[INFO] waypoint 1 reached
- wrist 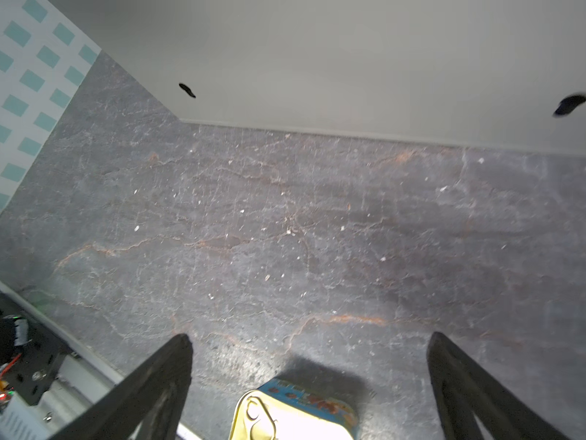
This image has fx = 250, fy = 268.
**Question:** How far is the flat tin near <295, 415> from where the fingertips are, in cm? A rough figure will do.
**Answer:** 14 centimetres

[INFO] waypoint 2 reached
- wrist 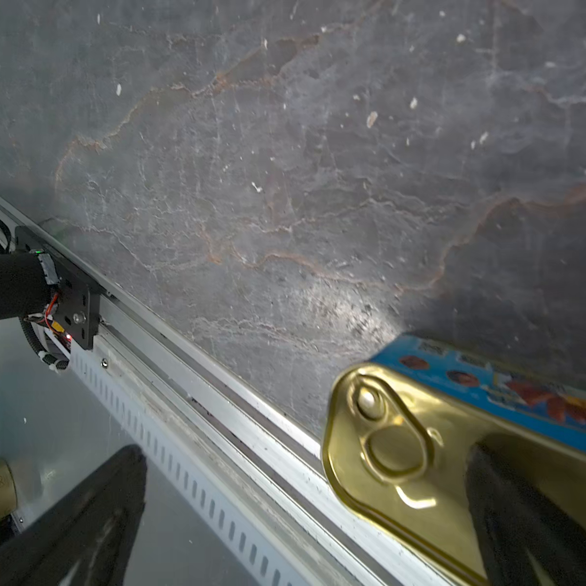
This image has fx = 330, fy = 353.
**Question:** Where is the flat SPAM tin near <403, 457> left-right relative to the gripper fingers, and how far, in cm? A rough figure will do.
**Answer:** 3 centimetres to the right

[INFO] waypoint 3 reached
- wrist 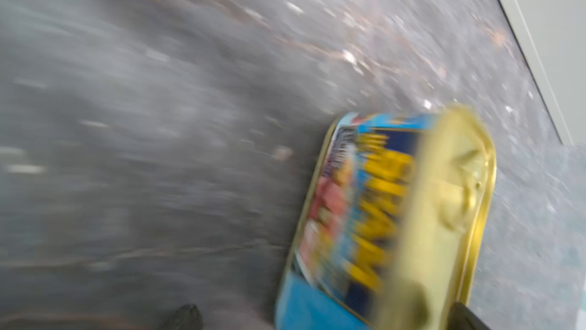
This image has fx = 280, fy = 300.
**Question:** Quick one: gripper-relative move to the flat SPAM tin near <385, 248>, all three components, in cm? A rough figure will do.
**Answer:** 2 centimetres to the right; 3 centimetres up; 0 centimetres forward

